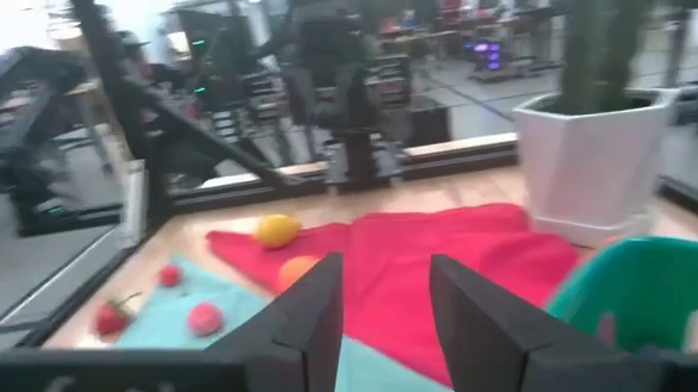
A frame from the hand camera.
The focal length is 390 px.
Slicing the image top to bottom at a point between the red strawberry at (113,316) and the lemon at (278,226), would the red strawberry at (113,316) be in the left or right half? left
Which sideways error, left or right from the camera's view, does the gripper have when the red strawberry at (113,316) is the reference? right
